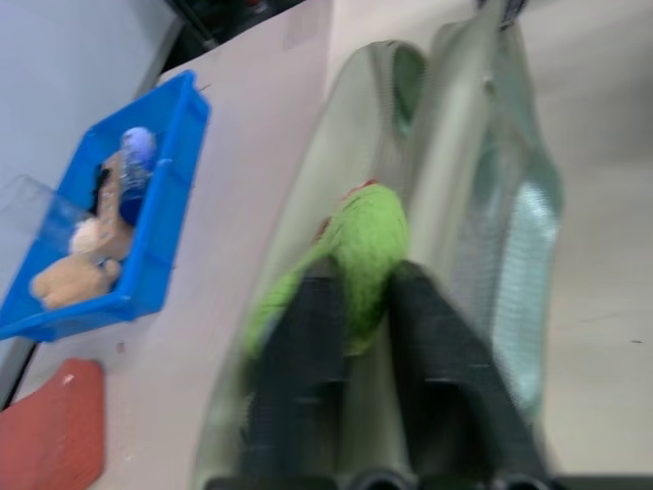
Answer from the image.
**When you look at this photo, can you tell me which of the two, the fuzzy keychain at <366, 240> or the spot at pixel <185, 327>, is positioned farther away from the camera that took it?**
The spot at pixel <185, 327>

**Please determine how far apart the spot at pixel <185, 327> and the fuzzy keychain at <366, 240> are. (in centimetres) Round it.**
35 centimeters

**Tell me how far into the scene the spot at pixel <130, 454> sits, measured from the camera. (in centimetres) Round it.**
35 centimeters

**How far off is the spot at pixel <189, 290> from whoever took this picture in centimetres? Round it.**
41 centimeters

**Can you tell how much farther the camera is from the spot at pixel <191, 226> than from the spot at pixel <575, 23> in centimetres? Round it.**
14 centimeters

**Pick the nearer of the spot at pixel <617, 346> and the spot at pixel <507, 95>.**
The spot at pixel <507, 95>

